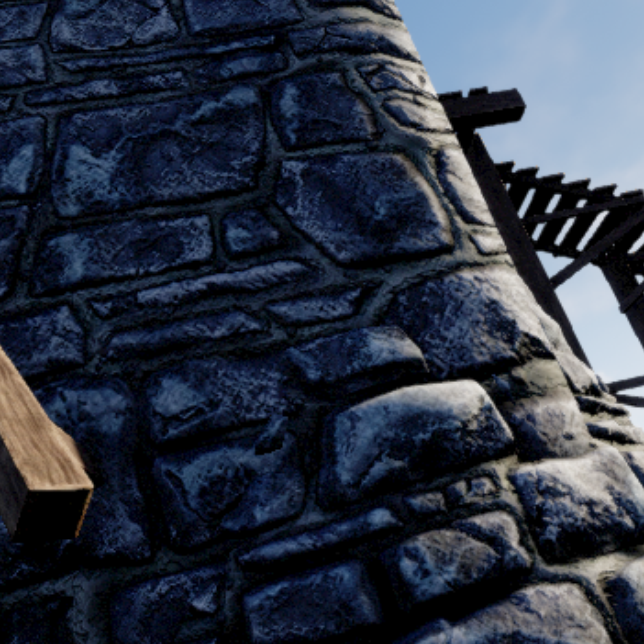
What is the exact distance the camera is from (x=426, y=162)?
122 inches

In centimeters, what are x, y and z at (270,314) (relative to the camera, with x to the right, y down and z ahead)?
(-24, -4, 268)

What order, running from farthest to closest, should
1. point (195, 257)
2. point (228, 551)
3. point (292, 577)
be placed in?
point (195, 257) > point (228, 551) > point (292, 577)

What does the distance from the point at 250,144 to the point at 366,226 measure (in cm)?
82

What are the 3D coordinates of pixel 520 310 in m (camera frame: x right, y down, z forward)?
(0.94, -0.06, 2.79)

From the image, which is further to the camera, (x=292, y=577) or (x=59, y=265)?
(x=59, y=265)

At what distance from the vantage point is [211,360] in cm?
257

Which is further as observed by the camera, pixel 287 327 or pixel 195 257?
pixel 195 257

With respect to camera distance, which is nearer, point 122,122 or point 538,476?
point 538,476

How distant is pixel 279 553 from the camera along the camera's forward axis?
2.12 metres

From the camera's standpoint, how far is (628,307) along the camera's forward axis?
31.2 ft

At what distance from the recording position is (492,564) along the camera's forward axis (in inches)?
80.0

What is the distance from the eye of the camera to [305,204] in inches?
117

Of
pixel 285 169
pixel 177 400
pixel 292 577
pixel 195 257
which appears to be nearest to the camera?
pixel 292 577

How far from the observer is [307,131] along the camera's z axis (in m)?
3.20

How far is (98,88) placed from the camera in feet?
11.0

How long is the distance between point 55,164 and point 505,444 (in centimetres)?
262

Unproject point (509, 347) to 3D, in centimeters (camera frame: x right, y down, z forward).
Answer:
(83, 11, 263)

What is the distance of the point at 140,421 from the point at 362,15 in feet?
9.24

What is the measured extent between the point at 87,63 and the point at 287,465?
8.80 feet

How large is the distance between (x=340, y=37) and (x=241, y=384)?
2.30m

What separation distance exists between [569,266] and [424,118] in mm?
5546

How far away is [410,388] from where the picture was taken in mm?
2395
